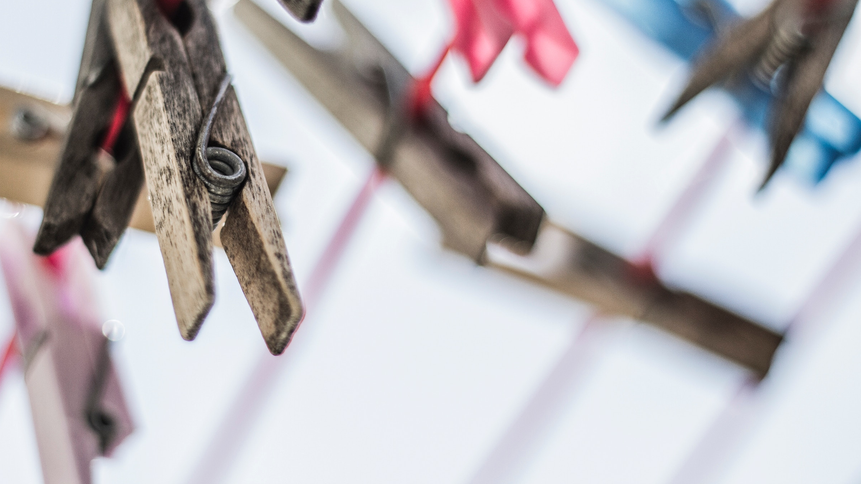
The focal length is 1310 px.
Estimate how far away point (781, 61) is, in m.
0.31
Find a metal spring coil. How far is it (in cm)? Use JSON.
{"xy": [217, 163], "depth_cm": 21.1}
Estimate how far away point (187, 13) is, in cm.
24.4
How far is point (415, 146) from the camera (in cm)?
31.5
